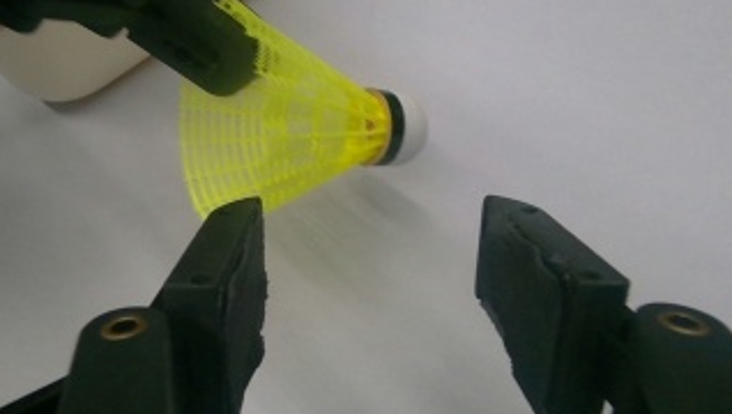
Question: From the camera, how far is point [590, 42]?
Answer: 9.5 in from the camera.

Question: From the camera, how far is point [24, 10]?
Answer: 4.0 in from the camera.

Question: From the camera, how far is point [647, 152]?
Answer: 8.1 in from the camera.

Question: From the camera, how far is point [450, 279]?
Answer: 7.3 in from the camera.

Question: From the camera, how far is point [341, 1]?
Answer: 10.8 in from the camera.

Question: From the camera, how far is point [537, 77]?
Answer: 9.2 in from the camera.

